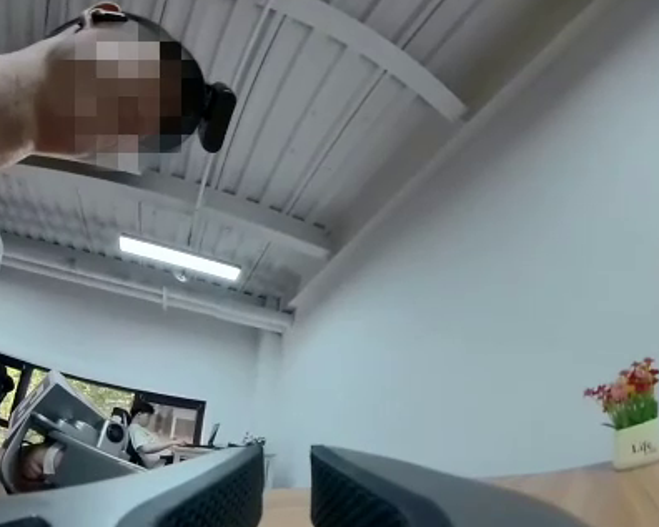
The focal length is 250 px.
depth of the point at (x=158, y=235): 9.1 feet
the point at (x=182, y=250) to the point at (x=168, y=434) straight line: 8.9 feet
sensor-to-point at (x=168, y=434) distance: 8.3 feet
